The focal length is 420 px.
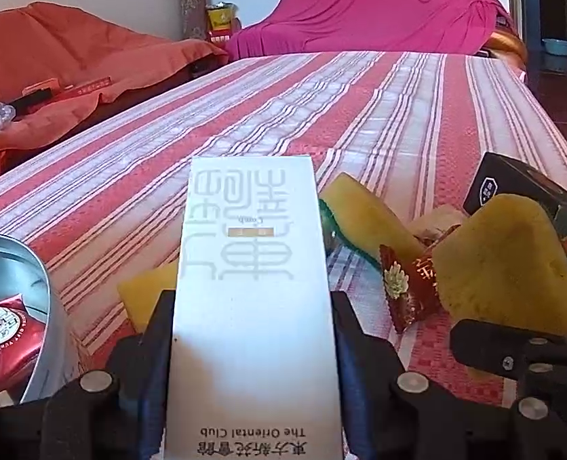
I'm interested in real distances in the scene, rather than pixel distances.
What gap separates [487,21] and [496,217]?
1.864 m

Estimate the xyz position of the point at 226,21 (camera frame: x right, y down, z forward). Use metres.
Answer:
(-0.451, -1.727, 3.135)

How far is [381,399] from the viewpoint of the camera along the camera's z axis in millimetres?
76

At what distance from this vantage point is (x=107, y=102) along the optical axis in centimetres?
127.0

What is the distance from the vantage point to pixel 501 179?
0.829 ft

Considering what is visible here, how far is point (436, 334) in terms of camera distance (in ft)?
0.717

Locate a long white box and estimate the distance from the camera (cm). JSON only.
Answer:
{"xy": [255, 324], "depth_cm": 9.9}

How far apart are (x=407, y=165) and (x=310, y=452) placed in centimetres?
37.0

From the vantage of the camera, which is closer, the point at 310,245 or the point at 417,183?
the point at 310,245

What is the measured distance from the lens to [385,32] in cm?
187.3

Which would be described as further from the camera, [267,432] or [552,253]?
[552,253]

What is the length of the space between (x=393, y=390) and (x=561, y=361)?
63 millimetres

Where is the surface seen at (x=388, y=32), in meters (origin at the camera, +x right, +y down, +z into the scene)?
(0.536, -0.961, 1.858)

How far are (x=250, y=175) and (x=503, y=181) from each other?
203 mm

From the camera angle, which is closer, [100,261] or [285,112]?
[100,261]

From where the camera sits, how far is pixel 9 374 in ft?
0.597

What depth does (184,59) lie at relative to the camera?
168.8 centimetres

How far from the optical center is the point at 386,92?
2.174 feet
